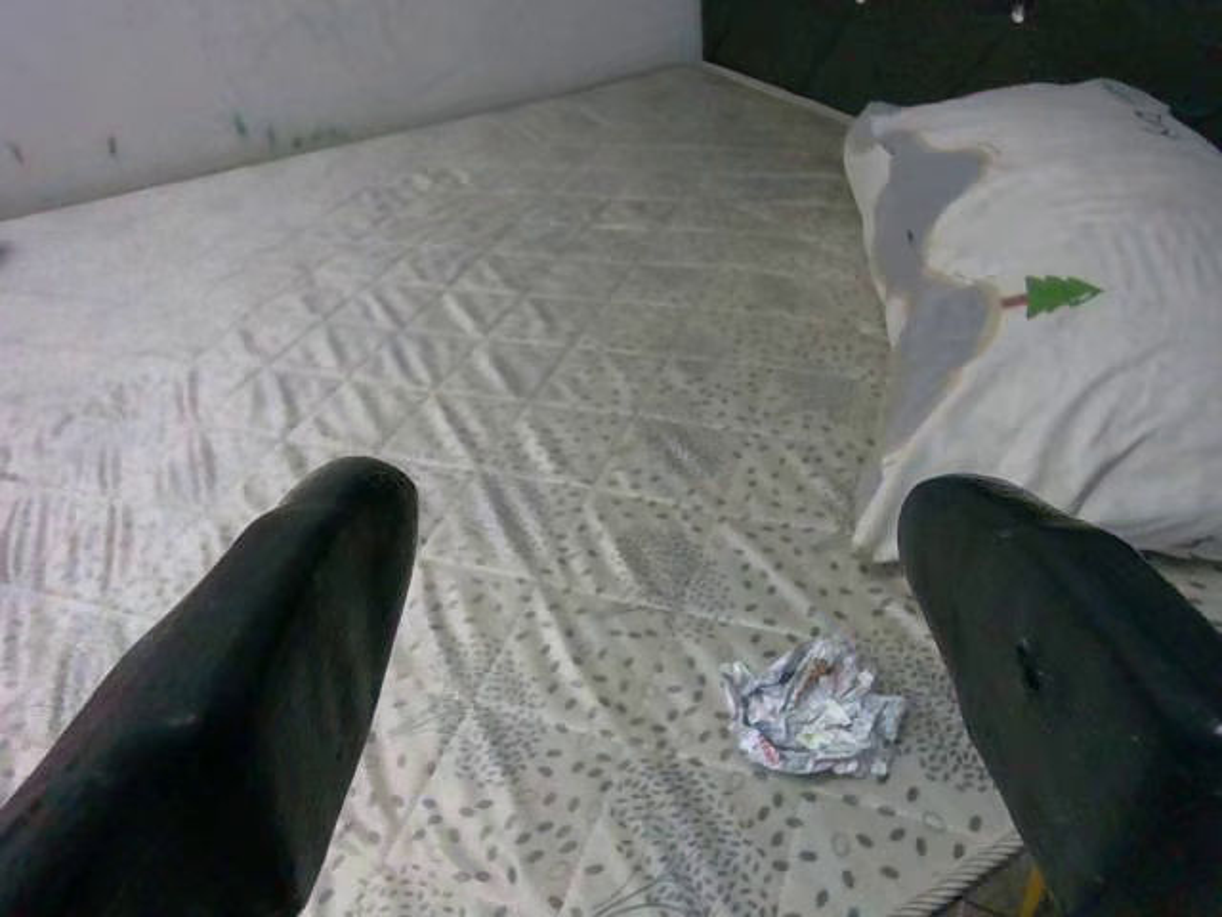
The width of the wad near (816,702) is 94 mm.
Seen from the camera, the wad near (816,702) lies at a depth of 415 mm.
